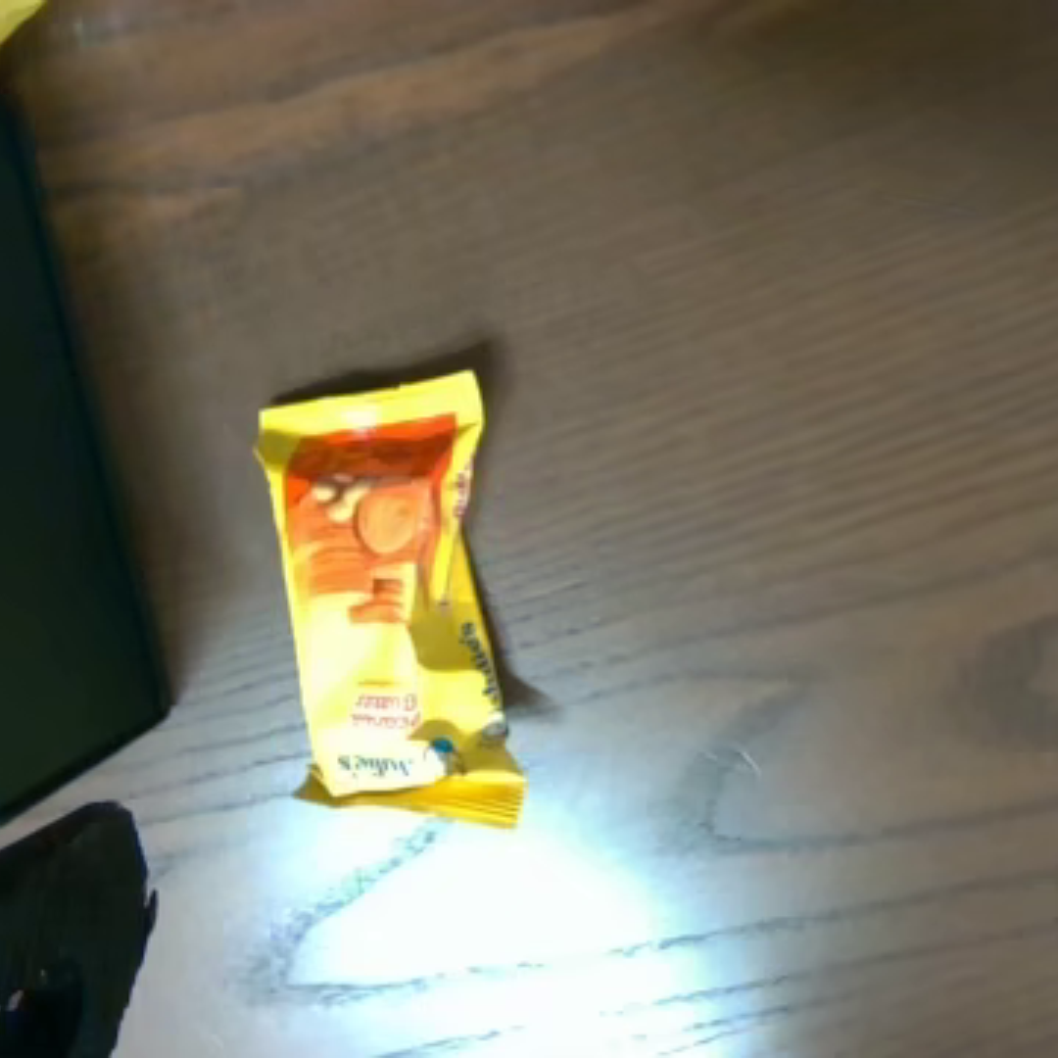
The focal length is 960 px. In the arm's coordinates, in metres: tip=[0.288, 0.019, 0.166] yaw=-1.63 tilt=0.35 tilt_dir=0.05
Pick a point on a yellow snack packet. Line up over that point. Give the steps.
Yellow snack packet: at (368, 454)
Where the gripper would land: (619, 597)
Offset right in the picture ~ -0.067 m
Offset up in the picture ~ 0.041 m
Picture right, in the arm's axes = (cos(yaw), sin(yaw)) = (cos(-1.63), sin(-1.63)) = (-0.059, -0.998)
Picture up, in the arm's axes = (-sin(yaw), cos(yaw)) = (0.998, -0.059)
Move = offset right * picture right + offset up * picture up = -0.067 * (-0.059, -0.998) + 0.041 * (0.998, -0.059) = (0.045, 0.064) m
Target = tip + move = (0.288, 0.019) + (0.045, 0.064) = (0.333, 0.083) m
Length of the move = sqrt(0.045**2 + 0.064**2) = 0.078 m
Lined up already (within 0.02 m)? 0.078 >= 0.02, so no
